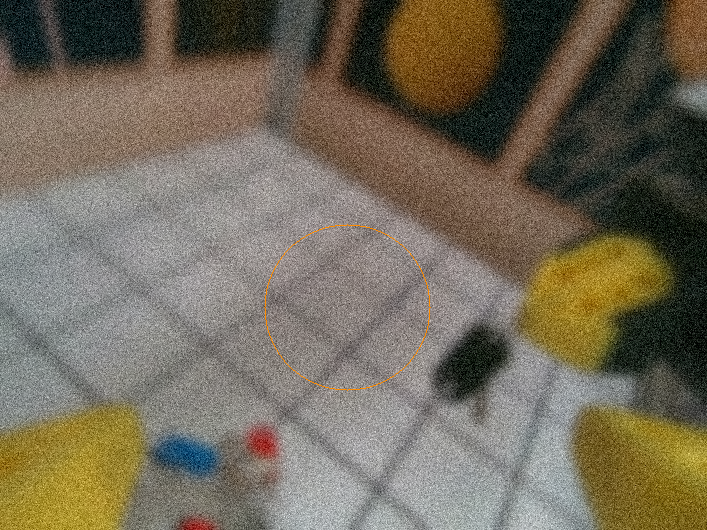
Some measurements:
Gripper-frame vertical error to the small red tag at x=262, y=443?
Offset is 220 mm down.
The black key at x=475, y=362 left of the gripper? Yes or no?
no
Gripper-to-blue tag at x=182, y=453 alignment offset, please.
It needs 133 mm left and 206 mm down.
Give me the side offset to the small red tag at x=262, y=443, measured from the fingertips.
For the small red tag at x=262, y=443: 77 mm left.
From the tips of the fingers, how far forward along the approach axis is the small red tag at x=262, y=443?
Something like 190 mm.
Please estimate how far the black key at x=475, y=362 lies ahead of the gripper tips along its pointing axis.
98 mm.
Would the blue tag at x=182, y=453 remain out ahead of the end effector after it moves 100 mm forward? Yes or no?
yes
